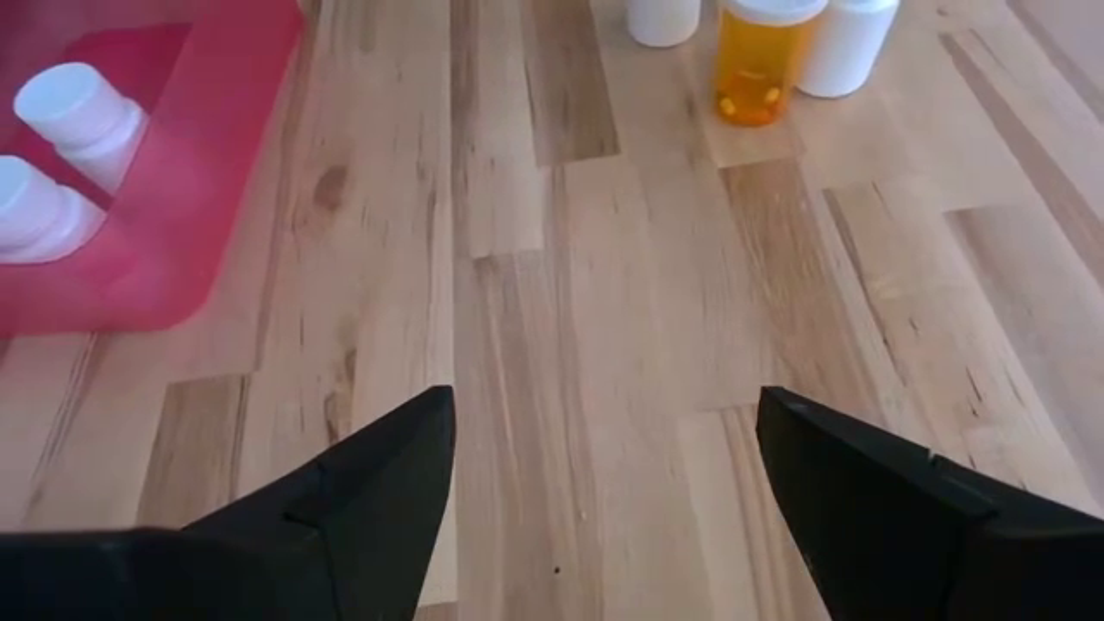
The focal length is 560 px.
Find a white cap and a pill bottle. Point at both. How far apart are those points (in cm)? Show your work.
White cap: pixel (71, 104), depth ≈ 23.5 cm
Pill bottle: pixel (768, 26), depth ≈ 23.6 cm
Difference in the image plane ≈ 29.8 cm
Depth difference = 23.6 - 23.5 = 0.1 cm
Total distance = √(difference in the image plane² + depth difference²) = √(29.8² + 0.1²) = 29.8 cm
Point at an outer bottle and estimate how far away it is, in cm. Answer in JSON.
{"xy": [840, 75], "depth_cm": 27.2}
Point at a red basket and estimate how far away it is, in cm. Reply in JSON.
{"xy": [194, 54], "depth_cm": 25.3}
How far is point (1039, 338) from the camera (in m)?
0.217
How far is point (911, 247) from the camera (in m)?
0.241
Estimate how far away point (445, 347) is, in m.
0.244
